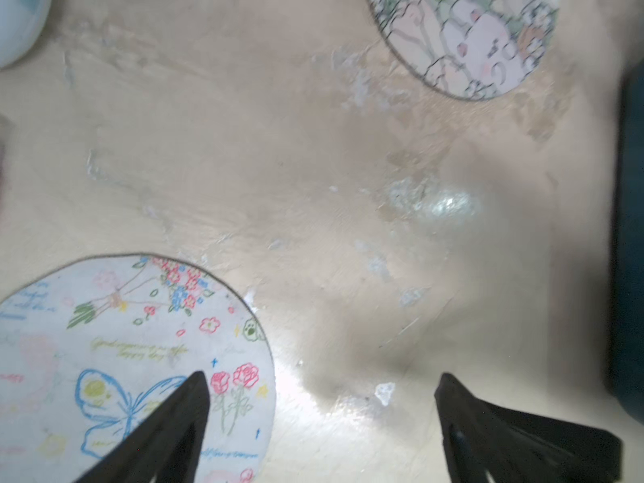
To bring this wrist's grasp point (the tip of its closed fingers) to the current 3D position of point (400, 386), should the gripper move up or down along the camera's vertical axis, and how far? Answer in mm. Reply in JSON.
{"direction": "down", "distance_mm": 54}

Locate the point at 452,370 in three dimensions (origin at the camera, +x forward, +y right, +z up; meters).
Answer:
(0.214, 0.104, -0.096)

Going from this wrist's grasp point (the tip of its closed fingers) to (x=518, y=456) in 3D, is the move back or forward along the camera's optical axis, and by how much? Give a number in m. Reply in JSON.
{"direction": "back", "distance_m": 0.035}

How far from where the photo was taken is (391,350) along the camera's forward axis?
20.0 centimetres

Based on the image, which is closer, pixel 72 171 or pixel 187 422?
pixel 187 422

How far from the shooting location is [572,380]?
0.816 feet

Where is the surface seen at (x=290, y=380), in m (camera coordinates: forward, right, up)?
(0.184, -0.021, -0.087)

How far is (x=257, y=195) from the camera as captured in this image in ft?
0.556

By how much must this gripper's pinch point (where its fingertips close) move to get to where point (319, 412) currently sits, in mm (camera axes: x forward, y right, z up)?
(94, -5, -63)

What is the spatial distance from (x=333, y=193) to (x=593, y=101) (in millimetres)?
249

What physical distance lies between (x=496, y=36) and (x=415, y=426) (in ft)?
0.942

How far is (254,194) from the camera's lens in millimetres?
169

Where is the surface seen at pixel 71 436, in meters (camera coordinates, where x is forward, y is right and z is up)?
(0.158, -0.140, -0.102)

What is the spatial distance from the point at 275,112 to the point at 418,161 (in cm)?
10.4

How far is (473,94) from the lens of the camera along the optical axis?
0.197m

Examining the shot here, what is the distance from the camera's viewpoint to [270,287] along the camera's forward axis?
17.6cm

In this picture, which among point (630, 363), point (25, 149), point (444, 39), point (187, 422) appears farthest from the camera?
point (630, 363)

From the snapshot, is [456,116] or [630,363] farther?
[630,363]

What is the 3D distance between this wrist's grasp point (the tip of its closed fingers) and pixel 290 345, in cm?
9.1

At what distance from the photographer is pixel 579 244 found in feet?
0.779

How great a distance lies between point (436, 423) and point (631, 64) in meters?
0.344

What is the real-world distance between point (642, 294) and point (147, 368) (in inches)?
15.05

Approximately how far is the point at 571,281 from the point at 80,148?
37.7 cm

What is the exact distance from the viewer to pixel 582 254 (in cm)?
23.9

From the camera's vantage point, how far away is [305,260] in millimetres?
180

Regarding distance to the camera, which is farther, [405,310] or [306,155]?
[405,310]

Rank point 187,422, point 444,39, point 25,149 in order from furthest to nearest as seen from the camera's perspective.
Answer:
point 444,39
point 25,149
point 187,422
